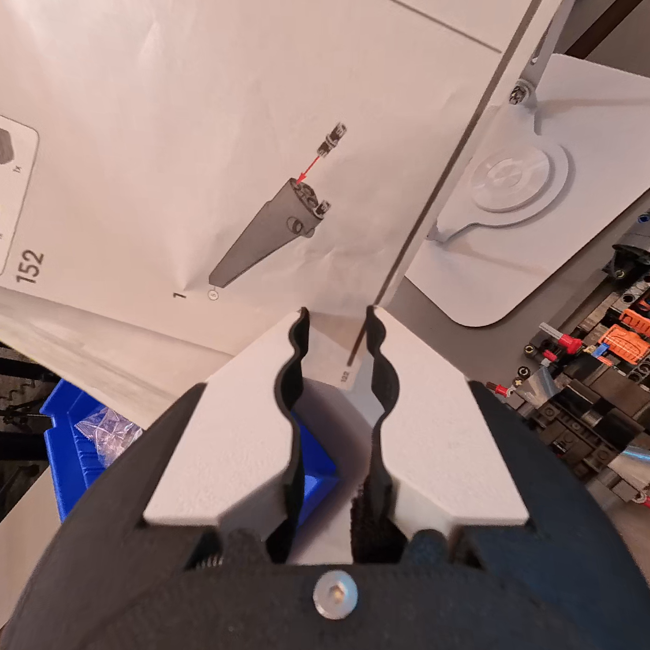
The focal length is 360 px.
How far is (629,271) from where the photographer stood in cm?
22.8

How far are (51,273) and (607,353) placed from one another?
0.30m

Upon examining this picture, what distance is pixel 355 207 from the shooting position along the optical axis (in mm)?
128

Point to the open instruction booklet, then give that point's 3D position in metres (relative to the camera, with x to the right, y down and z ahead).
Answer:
(190, 107), at (-0.044, -0.070, 0.124)

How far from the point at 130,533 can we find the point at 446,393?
7.2 cm

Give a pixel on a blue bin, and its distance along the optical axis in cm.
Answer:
(71, 442), 39.5 cm

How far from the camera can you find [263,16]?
11.5cm

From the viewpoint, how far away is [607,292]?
23.8 centimetres

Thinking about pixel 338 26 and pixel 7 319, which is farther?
pixel 7 319

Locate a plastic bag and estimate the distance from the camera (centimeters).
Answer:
[107,428], 37.7 centimeters

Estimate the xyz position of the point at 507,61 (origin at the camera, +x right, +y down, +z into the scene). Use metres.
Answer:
(0.057, -0.080, 0.112)

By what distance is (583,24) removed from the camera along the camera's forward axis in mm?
321

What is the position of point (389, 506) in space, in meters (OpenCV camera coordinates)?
(0.013, 0.037, 0.069)

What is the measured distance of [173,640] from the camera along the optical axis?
43 millimetres

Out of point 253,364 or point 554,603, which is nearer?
point 554,603

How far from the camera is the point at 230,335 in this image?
14.5 cm

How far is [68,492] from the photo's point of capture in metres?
0.34

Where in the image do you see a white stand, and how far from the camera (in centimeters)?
(580, 181), 27.4 centimeters

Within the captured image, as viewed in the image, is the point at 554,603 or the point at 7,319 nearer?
the point at 554,603

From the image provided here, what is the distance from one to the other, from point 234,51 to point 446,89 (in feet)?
0.22

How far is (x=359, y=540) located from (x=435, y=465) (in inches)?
9.69
